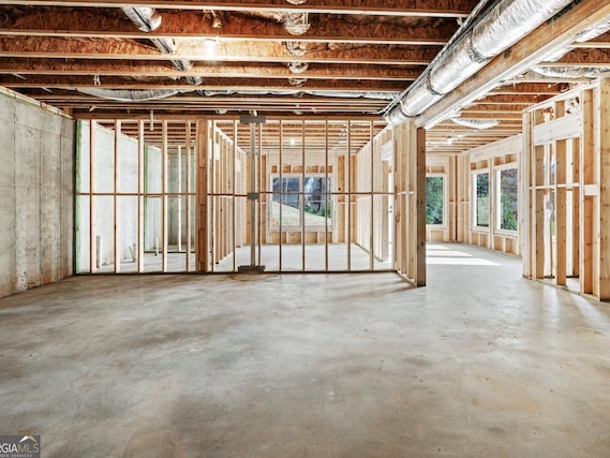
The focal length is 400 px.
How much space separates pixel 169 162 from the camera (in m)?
11.8

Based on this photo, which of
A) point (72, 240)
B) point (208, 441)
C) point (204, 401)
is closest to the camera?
point (208, 441)

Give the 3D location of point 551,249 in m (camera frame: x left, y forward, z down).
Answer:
(-4.22, 6.71, 0.35)

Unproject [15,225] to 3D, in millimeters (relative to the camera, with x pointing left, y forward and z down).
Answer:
(3907, 5491, -43)

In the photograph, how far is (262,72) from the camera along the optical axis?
4.96m

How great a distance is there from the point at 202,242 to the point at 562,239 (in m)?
5.91

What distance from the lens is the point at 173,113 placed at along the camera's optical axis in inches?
287

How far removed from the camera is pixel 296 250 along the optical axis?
10681 mm

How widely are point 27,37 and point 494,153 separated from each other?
33.7 feet

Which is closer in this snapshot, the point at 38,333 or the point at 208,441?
the point at 208,441

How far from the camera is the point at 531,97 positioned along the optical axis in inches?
242

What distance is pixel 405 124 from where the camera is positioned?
6552 mm

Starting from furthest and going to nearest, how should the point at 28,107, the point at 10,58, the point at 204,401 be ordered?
the point at 28,107, the point at 10,58, the point at 204,401

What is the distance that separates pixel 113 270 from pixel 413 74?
604 cm

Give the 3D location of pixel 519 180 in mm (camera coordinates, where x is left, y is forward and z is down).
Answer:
(-5056, 9261, -1135)

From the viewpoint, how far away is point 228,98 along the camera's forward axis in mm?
6170

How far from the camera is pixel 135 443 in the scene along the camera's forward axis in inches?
77.7

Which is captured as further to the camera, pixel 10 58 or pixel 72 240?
pixel 72 240

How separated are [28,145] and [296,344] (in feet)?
16.4

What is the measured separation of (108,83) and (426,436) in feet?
18.6

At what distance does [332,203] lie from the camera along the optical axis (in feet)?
40.9

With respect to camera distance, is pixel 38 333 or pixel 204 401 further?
pixel 38 333

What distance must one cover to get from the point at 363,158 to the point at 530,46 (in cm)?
725
